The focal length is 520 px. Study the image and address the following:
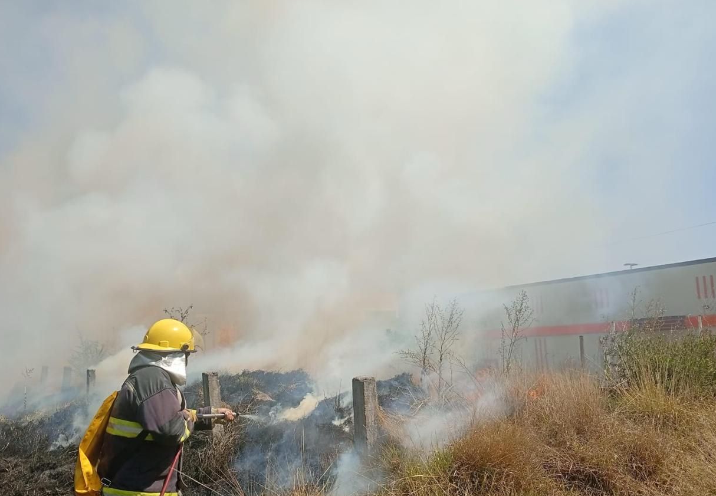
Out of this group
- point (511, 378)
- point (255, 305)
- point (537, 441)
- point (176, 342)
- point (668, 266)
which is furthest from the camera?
point (255, 305)

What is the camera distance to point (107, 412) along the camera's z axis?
3.13 meters

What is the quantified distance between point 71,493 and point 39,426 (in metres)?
4.53

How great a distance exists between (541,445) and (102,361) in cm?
1399

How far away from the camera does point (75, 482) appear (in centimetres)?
304

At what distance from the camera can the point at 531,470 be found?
14.9 ft

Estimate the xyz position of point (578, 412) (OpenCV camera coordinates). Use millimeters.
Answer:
(2286, 1711, 5441)

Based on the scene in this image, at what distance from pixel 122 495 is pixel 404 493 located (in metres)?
2.29

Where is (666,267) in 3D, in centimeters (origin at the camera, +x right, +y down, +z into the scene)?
(778, 50, 1326)

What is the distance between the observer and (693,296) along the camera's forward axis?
12502 mm

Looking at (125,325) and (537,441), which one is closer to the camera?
(537,441)

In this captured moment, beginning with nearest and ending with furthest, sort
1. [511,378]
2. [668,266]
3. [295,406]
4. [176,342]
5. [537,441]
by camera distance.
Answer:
[176,342] → [537,441] → [511,378] → [295,406] → [668,266]

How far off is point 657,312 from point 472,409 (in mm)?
6383

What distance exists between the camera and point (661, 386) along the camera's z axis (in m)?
6.54

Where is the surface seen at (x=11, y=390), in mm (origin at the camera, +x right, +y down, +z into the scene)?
(-11228, 4632, 16811)

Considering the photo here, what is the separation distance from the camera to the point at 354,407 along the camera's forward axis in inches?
200

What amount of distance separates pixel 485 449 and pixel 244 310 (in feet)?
47.9

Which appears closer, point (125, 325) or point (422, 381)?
point (422, 381)

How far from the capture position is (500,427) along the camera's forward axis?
4.81 m

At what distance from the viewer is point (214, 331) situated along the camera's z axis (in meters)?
19.2

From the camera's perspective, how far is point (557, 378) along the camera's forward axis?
6.33m

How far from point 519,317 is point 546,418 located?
318 cm

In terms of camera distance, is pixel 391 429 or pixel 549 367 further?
pixel 549 367
